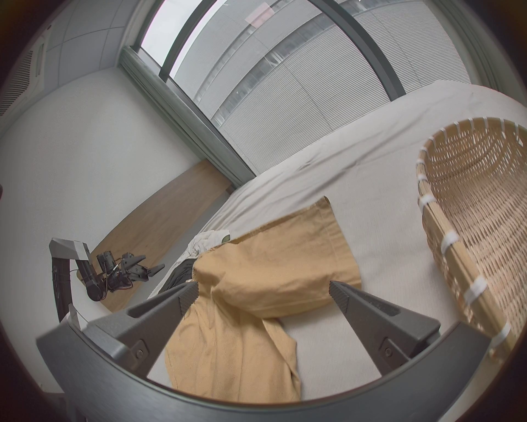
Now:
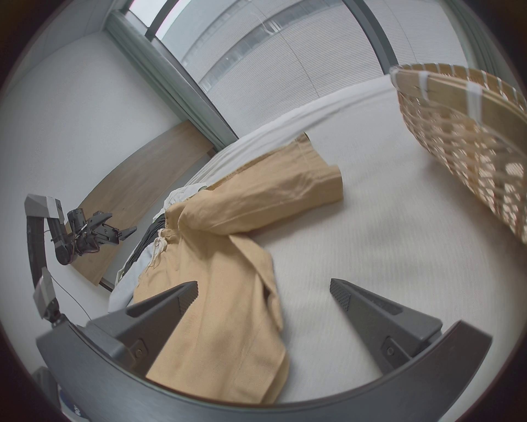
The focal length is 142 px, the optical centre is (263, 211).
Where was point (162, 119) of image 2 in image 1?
[182, 158]
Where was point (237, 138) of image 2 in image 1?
[254, 175]
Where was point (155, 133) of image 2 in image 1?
[176, 172]
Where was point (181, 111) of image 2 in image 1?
[200, 150]
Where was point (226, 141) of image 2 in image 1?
[243, 178]
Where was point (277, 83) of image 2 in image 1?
[288, 121]
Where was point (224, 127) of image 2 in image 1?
[241, 164]
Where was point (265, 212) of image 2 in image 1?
[296, 305]
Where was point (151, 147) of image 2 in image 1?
[173, 187]
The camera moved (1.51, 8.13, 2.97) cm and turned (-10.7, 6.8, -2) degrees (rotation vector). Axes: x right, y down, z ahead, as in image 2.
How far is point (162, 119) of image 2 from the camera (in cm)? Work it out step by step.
Match in image 1: (182, 158)
Lens distortion: too large to triangulate
Estimated depth ≈ 102.8 cm
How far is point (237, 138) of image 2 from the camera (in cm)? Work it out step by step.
Match in image 1: (254, 175)
Lens distortion: too large to triangulate
Estimated depth ≈ 127.5 cm
